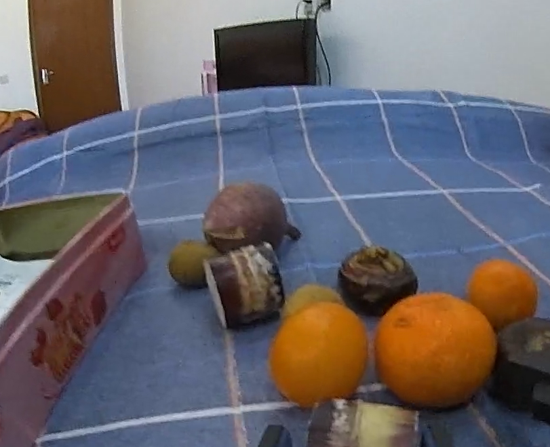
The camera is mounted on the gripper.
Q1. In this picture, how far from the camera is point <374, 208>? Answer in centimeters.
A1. 29.7

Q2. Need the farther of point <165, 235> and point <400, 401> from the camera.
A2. point <165, 235>

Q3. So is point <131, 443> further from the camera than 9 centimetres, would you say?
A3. yep

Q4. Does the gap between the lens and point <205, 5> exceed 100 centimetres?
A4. yep

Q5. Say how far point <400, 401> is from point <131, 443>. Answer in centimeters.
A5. 10.3

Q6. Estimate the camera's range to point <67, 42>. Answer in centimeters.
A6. 350.3

